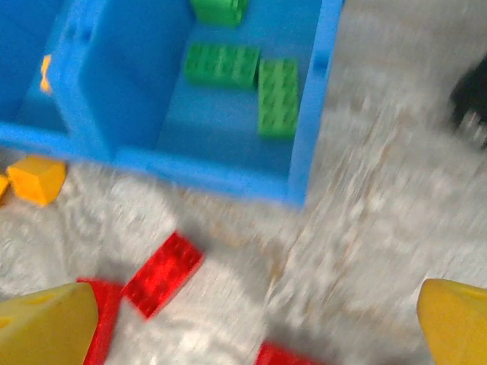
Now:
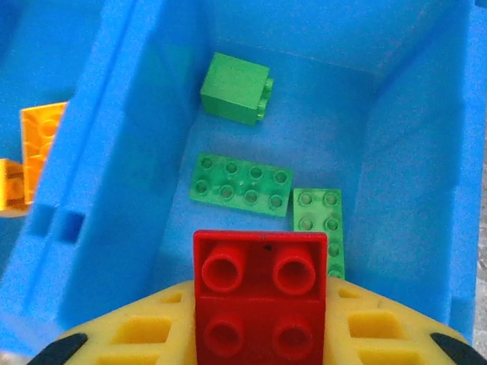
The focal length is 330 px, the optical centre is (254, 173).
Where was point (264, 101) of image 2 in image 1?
[236, 0]
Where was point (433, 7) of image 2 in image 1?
out of view
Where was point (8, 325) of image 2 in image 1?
[54, 96]
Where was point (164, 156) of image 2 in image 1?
[160, 34]
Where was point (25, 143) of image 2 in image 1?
hidden
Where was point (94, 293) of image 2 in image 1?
[104, 90]
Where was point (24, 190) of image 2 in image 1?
hidden
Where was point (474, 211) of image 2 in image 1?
out of view
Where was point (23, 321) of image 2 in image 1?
[61, 85]
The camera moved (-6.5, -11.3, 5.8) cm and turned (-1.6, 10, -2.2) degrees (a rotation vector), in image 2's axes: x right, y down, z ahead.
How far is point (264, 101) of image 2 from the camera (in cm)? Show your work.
Same point in image 1: (236, 0)
Lens distortion: small
With the camera's turn undone = (236, 0) rotated by (1.6, -10, 2.2) degrees = (184, -18)
Parallax in y = -18 - 101 = -119 px
Pixels from centre = -18 - 173 = -191 px
Depth = (focal length × move down - pixels from centre × move ahead) / parallax = (330 × (-11.3) - (-191) × 5.8) / (-119) = (-3729 - (-1107.8)) / (-119) = -2621.2 / (-119) = 22.0 cm
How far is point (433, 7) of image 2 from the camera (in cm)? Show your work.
Same point in image 1: out of view, so can't triangulate
Depth by eye ≈ 17.9 cm
